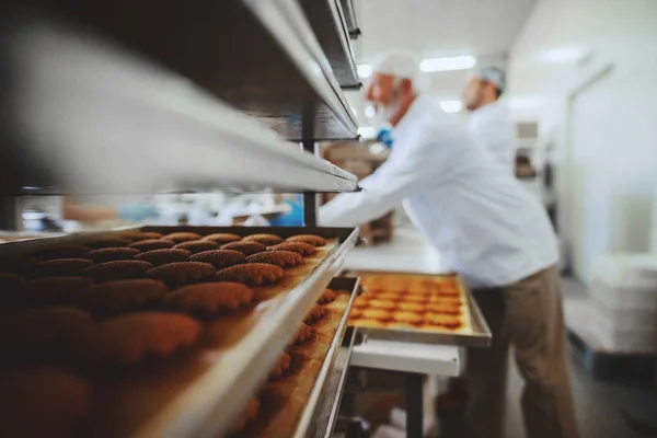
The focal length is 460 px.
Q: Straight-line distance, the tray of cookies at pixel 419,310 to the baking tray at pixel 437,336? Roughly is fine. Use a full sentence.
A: In the real scene, the tray of cookies at pixel 419,310 and the baking tray at pixel 437,336 are separated by 23 centimeters, point to point.
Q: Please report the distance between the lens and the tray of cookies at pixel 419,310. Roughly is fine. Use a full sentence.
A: The distance from the camera to the tray of cookies at pixel 419,310 is 150 centimeters.
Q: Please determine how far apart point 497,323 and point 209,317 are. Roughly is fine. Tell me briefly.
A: Point 497,323 and point 209,317 are 154 centimeters apart.
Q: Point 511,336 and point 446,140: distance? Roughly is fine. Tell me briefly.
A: Point 511,336 and point 446,140 sit about 84 centimeters from each other.
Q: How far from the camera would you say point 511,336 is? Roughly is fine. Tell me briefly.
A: The camera sees point 511,336 at a depth of 185 centimeters.
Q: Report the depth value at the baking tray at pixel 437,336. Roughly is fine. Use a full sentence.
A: The distance from the camera to the baking tray at pixel 437,336 comes out to 127 centimeters.
